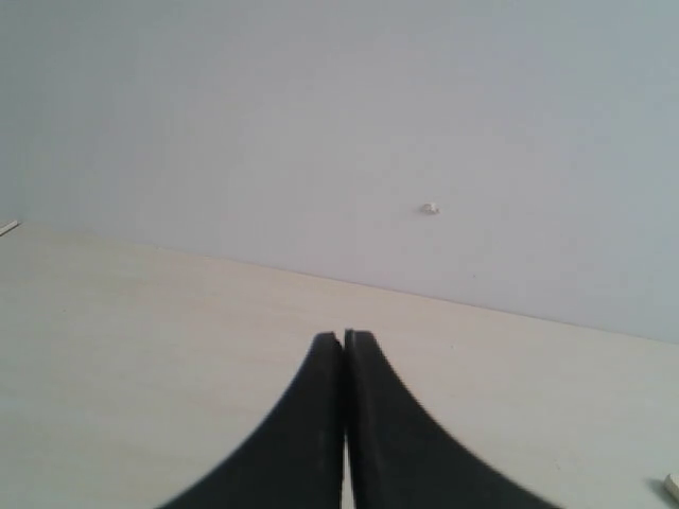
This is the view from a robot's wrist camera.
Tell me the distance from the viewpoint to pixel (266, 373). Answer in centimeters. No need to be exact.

I'd say 49 centimeters.

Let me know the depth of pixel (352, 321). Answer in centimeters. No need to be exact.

That's 61 centimeters.

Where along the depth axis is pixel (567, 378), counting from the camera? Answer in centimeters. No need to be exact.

Approximately 59 centimeters.

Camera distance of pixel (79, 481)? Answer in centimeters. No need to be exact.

Depth: 35 centimeters.

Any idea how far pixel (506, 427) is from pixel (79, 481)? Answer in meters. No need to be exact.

Around 0.35 meters, point to point.

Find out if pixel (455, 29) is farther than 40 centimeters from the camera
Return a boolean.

true

